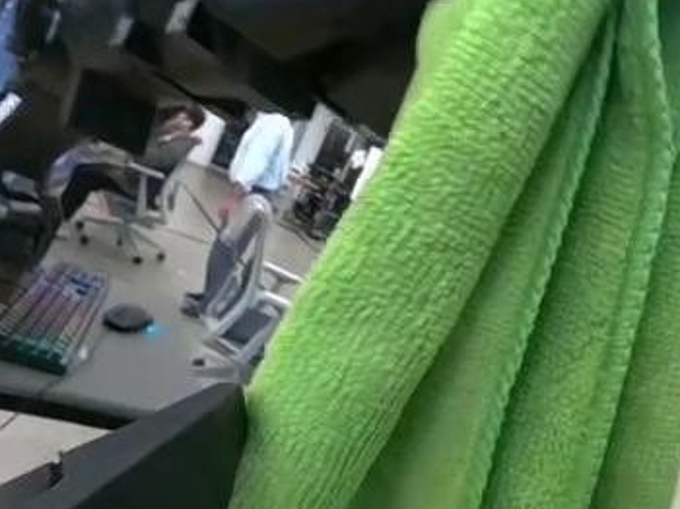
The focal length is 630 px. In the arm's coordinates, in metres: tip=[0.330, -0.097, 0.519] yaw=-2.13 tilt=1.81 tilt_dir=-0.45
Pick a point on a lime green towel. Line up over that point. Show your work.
Lime green towel: pixel (517, 337)
Spot straight below the gripper: (483, 411)
Gap right in the image ~ 0.000 m
Gap up in the image ~ 0.001 m
Image right, in the arm's axes = (cos(yaw), sin(yaw)) = (cos(-2.13), sin(-2.13)) = (-0.531, -0.848)
Image up, in the arm's axes = (-sin(yaw), cos(yaw)) = (0.848, -0.531)
Move = gap right * image right + gap up * image up = 0.000 * (-0.531, -0.848) + 0.001 * (0.848, -0.531) = (0.001, -0.001) m
Goal = tip + move = (0.330, -0.097) + (0.001, -0.001) = (0.331, -0.098) m
Distance to move = sqrt(0.001**2 + (-0.001)**2) = 0.001 m
Lined up to begin with (within 0.02 m)? 0.001 < 0.02, so yes
